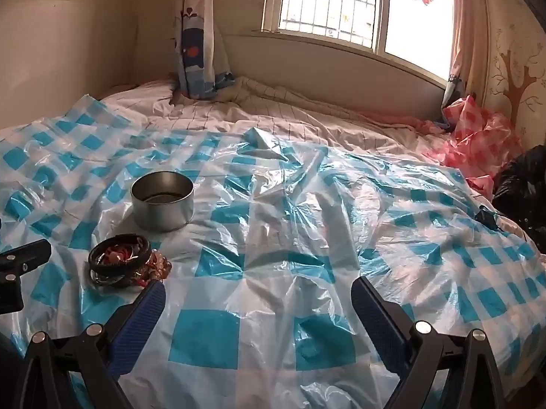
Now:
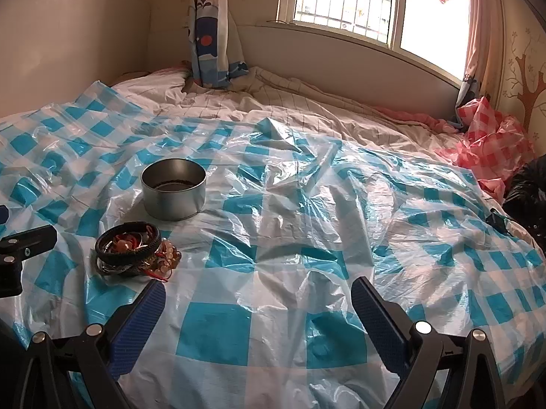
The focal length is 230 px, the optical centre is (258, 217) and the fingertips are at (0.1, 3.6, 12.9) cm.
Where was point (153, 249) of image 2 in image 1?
[144, 260]
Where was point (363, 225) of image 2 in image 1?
[348, 230]
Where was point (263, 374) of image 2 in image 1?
[253, 376]
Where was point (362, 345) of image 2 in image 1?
[350, 346]
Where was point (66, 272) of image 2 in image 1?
[61, 284]
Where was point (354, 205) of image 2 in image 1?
[339, 210]
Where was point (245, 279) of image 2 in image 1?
[234, 286]
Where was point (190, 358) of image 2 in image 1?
[182, 363]
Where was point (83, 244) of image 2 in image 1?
[77, 257]
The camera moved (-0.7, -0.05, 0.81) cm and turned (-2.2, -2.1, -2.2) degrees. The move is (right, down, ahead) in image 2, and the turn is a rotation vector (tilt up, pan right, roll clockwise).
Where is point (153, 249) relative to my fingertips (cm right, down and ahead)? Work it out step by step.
In image 1: (144, 260)
Lens distortion: too large to triangulate
Estimated depth ≈ 20.8 cm
Right of the camera ≈ -10.3 cm
Down from the camera ≈ 3.1 cm
Offset = (right, down, depth) − fingertips = (-10.3, 3.1, 20.8) − (0.1, 3.6, 12.9) = (-10.4, -0.5, 7.9) cm
Between the fingers? no
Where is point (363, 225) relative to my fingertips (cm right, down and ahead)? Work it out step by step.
In image 1: (348, 230)
Lens distortion: small
Corrected for the turn = (348, 230) rotated by (2.2, 2.1, 2.2) degrees = (357, 225)
Shift in x = 357 − 363 = -6 px, too small to triangulate
Estimated depth ≈ 28.4 cm
Right of the camera ≈ 14.0 cm
Down from the camera ≈ 1.0 cm
Offset = (right, down, depth) − fingertips = (14.0, 1.0, 28.4) − (0.1, 3.6, 12.9) = (13.9, -2.6, 15.5) cm
Between the fingers? no
